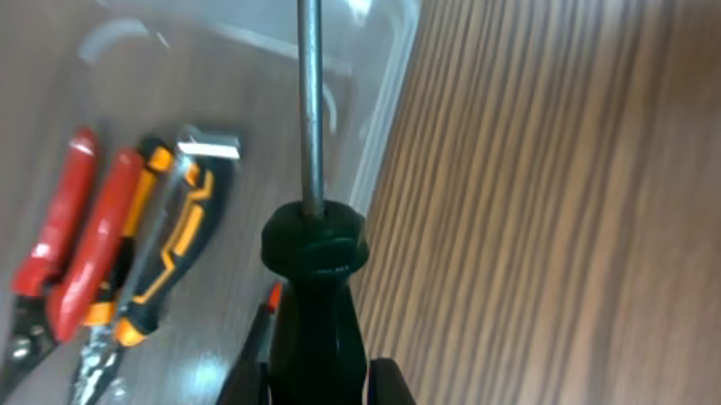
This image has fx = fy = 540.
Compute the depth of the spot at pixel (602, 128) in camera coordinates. 30.9 centimetres
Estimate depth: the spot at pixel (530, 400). 30.1 centimetres
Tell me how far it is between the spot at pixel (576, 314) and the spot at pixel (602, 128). 10.5 centimetres
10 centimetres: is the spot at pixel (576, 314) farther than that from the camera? Yes
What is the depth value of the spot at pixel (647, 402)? 30.7 centimetres
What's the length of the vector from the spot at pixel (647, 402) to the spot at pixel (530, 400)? 6.6 centimetres
